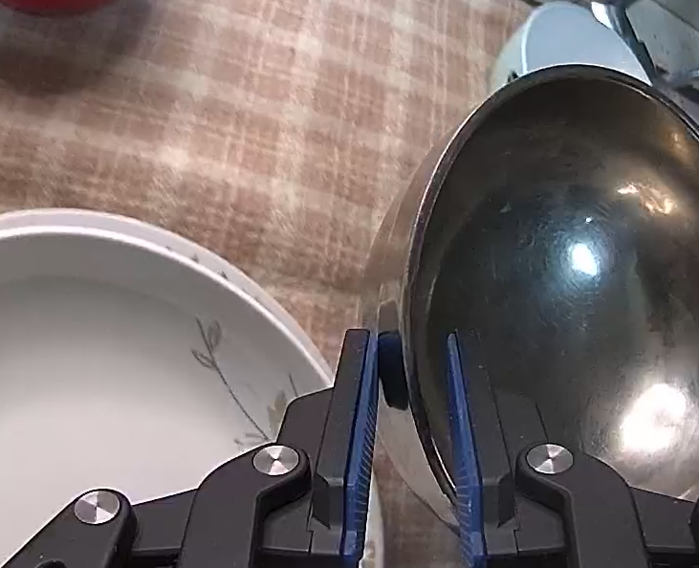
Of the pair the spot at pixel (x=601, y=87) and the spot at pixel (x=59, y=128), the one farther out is the spot at pixel (x=59, y=128).
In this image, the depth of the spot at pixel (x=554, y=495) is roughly 3 in.
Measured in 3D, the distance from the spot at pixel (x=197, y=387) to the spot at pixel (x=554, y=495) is 6 in.
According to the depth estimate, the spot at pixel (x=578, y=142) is 7 in from the camera.
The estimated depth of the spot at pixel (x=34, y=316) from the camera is 7 in.
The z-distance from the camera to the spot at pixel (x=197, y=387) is 8 in.
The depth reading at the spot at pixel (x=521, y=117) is 7 in.
